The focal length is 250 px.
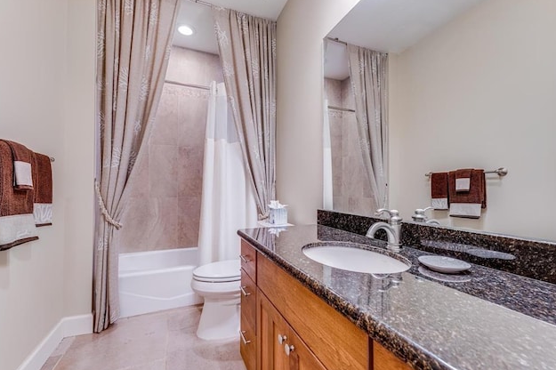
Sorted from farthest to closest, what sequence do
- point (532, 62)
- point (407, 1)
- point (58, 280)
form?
point (58, 280) > point (407, 1) > point (532, 62)

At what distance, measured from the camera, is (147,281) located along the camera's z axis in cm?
209

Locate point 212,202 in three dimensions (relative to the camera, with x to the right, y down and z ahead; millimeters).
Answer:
(-582, 153, 2229)

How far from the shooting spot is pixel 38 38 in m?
1.46

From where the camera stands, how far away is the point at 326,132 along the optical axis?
1.68 m

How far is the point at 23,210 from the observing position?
1204 mm

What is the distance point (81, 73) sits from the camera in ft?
6.03

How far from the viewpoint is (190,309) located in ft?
7.09

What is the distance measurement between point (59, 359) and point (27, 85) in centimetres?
161

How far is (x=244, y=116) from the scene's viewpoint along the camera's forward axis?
2244 millimetres

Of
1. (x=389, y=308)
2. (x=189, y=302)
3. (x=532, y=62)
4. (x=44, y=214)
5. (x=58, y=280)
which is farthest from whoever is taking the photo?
(x=189, y=302)

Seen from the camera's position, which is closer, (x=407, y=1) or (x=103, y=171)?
(x=407, y=1)

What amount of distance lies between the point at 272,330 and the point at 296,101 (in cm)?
166

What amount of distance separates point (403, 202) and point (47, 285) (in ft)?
7.01

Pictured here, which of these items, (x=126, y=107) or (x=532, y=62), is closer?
(x=532, y=62)

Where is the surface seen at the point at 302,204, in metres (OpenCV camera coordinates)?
(0.19, 0.15, 2.00)

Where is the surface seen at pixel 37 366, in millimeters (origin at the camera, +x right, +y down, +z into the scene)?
(-1356, 1027, 1418)

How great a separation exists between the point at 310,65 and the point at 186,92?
1.62 meters

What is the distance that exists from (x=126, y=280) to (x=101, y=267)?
0.28 meters

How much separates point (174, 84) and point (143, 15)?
0.81m

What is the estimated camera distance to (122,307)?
202cm

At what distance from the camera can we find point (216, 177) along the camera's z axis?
2.25 metres

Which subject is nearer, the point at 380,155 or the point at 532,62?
the point at 532,62
